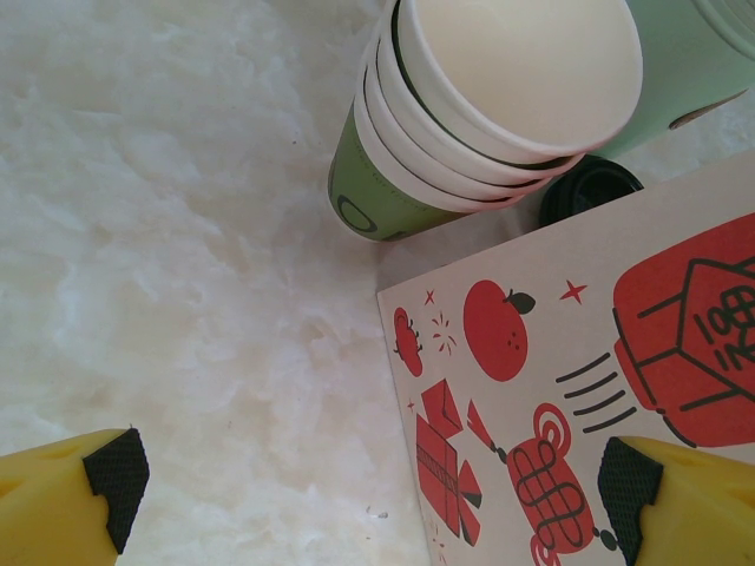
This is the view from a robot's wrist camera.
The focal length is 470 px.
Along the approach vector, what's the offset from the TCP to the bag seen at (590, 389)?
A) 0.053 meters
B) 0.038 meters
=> B
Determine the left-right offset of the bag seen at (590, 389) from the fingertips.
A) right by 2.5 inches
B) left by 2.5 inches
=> A
